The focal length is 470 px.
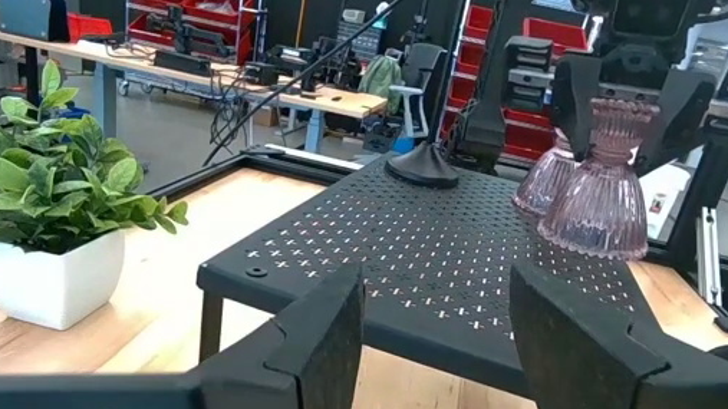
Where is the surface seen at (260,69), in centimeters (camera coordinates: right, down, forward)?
(-47.3, -62.3, 218.5)

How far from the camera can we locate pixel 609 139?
0.273 meters

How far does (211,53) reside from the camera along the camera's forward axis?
2.401 metres

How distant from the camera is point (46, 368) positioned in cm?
31.8

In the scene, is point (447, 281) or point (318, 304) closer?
point (318, 304)

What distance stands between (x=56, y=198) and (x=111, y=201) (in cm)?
3.4

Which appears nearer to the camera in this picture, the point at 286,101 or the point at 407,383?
the point at 407,383

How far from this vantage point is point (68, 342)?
34.4cm

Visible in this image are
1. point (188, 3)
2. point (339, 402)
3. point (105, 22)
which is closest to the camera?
point (339, 402)

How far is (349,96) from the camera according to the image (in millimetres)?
2453

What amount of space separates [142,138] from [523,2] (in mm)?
3506

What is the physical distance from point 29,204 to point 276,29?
5.025m

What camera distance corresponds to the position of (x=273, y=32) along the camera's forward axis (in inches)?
194.37

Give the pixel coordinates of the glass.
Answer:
[602, 178]

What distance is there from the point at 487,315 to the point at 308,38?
16.605 ft

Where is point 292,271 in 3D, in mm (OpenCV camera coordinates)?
(-33, 32, 220)

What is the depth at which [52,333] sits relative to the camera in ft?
1.147

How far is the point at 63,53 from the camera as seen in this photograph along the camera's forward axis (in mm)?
2193
